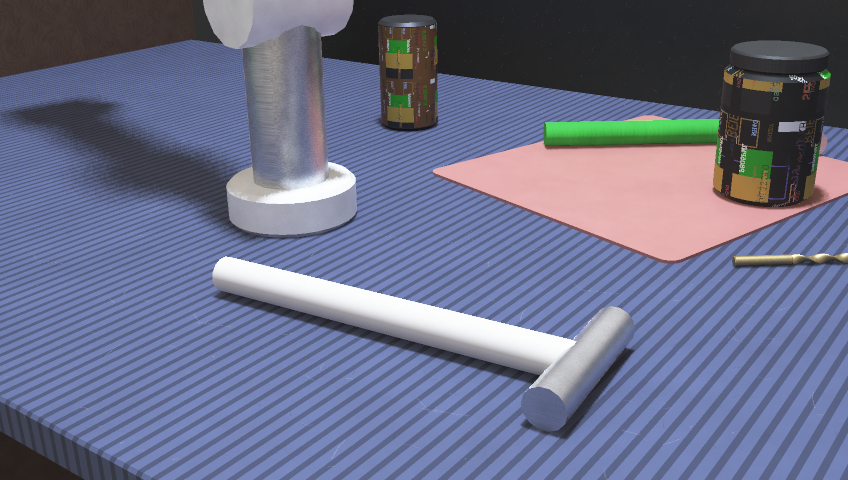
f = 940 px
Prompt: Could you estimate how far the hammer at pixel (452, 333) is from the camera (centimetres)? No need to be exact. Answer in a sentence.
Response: Along the camera's viewing axis, the hammer at pixel (452, 333) is 57 centimeters out.

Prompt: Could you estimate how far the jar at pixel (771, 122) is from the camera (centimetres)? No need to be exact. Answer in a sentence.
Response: Along the camera's viewing axis, the jar at pixel (771, 122) is 78 centimeters out.

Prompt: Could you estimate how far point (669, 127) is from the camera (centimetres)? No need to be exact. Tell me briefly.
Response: Along the camera's viewing axis, point (669, 127) is 98 centimeters out.

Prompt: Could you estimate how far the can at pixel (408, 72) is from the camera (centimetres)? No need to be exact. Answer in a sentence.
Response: Along the camera's viewing axis, the can at pixel (408, 72) is 104 centimeters out.

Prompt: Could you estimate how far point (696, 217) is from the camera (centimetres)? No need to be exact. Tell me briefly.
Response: Along the camera's viewing axis, point (696, 217) is 79 centimeters out.

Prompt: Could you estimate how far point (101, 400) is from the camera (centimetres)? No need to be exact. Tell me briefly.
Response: Along the camera's viewing axis, point (101, 400) is 54 centimeters out.

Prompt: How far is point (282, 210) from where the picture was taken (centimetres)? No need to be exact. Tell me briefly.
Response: The camera sees point (282, 210) at a depth of 76 centimeters.

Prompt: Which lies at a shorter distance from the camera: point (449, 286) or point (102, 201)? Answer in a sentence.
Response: When point (449, 286) and point (102, 201) are compared by distance to the camera, the closer is point (449, 286).

